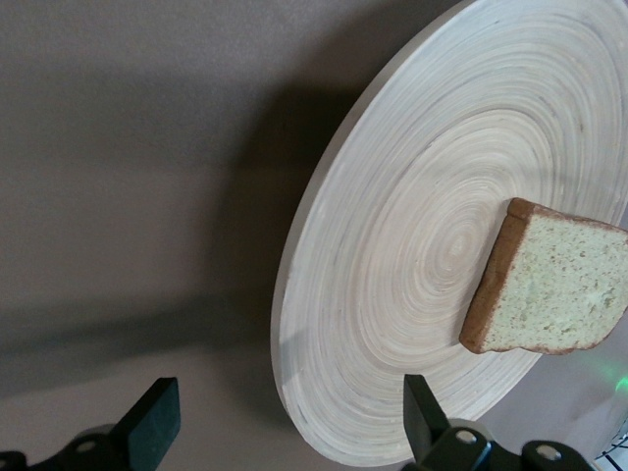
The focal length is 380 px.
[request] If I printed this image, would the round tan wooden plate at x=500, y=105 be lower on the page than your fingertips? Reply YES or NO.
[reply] NO
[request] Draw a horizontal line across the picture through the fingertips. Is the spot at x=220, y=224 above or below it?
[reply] above
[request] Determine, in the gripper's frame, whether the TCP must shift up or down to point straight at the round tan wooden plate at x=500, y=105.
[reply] up
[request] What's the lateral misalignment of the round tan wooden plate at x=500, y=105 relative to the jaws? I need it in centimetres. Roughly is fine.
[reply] right 11
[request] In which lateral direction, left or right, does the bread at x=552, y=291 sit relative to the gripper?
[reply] right
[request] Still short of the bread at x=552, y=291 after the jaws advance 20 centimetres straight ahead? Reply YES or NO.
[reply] NO
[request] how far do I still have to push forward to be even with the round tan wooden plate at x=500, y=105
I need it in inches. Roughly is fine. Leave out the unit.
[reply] 2
